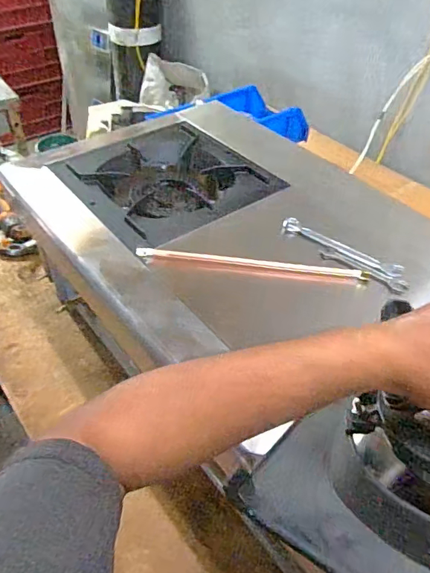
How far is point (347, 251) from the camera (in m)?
0.625
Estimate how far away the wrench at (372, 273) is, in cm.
60.0
